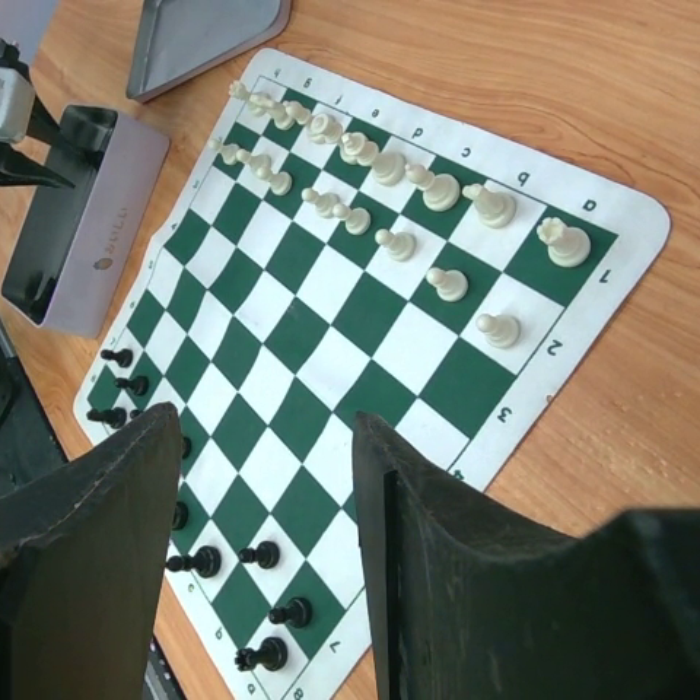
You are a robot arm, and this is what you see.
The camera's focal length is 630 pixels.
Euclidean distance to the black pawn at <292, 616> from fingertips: 9 inches
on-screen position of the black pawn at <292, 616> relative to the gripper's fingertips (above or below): below
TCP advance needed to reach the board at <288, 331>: 7 inches
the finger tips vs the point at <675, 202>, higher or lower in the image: lower
